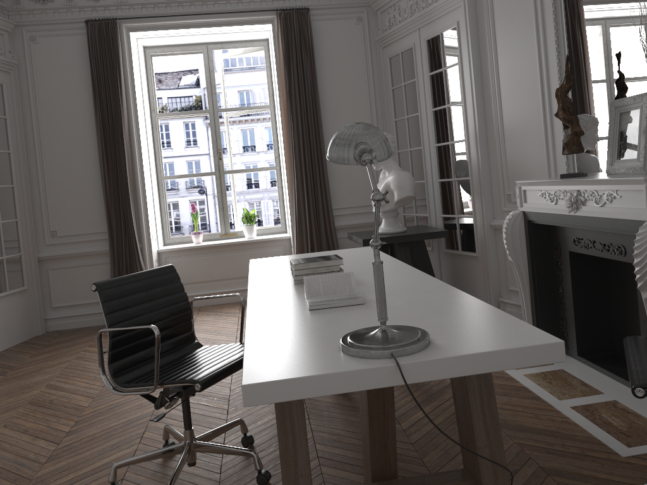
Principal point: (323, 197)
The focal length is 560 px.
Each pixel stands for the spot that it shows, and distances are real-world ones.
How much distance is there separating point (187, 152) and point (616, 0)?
732cm

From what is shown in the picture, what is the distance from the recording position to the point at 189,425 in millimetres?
2471

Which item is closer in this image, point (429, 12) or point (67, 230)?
point (429, 12)

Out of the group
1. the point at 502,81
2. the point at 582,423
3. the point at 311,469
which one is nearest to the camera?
the point at 311,469

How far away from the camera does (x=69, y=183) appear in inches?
227

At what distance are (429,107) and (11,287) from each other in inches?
169

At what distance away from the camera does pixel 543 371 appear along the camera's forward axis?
3342 mm

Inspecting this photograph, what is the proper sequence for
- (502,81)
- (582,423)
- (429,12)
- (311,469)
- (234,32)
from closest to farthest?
1. (311,469)
2. (582,423)
3. (502,81)
4. (429,12)
5. (234,32)

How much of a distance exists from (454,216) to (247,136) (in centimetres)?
520

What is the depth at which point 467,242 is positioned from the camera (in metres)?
4.95

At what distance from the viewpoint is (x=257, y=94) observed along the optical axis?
9487mm

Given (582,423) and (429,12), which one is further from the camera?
(429,12)

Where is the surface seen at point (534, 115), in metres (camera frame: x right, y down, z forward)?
(1.57, -0.61, 4.15)

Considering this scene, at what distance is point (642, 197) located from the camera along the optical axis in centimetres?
258

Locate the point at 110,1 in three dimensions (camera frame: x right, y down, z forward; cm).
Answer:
(-220, -202, 576)

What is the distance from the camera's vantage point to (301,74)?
5898 mm

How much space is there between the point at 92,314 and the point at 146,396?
12.6 ft

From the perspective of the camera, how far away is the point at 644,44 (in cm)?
271

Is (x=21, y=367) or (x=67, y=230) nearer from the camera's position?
(x=21, y=367)

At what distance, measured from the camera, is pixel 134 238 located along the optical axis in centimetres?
576

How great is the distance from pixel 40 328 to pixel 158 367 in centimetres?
413

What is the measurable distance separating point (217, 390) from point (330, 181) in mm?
3001

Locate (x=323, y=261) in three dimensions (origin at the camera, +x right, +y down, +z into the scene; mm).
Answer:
(2, 332, 2874)
